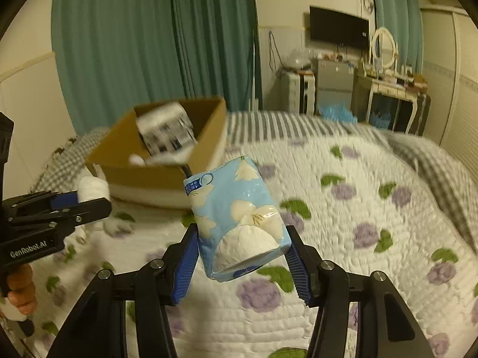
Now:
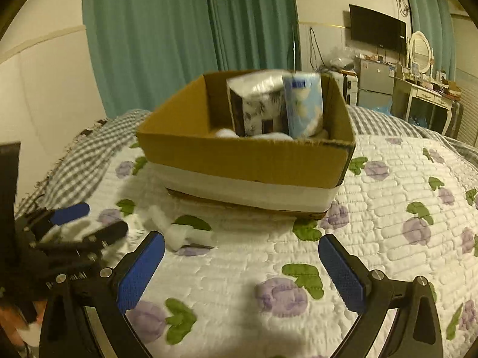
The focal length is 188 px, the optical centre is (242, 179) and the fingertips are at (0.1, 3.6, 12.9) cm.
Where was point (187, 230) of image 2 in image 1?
[118, 221]
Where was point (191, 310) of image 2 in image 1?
[114, 268]
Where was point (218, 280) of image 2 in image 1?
[133, 252]
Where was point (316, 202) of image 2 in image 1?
[185, 200]
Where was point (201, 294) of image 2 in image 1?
[122, 260]
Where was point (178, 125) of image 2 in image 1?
[115, 150]
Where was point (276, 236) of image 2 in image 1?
[170, 224]
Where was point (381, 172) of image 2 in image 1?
[267, 173]
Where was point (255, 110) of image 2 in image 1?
[152, 142]
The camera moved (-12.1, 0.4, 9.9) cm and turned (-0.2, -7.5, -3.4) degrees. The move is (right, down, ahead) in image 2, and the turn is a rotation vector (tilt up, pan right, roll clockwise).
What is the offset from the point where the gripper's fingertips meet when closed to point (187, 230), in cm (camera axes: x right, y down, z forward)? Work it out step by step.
Match in image 1: (118, 221)
Lens distortion: too large to triangulate
Estimated depth ≈ 19.6 cm
Right of the camera ≈ -6.0 cm
Down from the camera ≈ 5.6 cm
Offset = (right, down, depth) − fingertips = (-6.0, 5.6, 19.6) − (0.1, 3.6, 12.9) = (-6.1, 2.0, 6.7) cm
Between the fingers? no
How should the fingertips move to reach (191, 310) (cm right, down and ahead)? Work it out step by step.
Match in image 1: (114, 268)
Lens distortion: too large to triangulate
Estimated depth ≈ 12.8 cm
Right of the camera ≈ -4.4 cm
Down from the camera ≈ 11.3 cm
Offset = (right, down, depth) − fingertips = (-4.4, 11.3, 12.8) − (0.1, 3.6, 12.9) = (-4.5, 7.7, -0.1) cm
Between the fingers? no
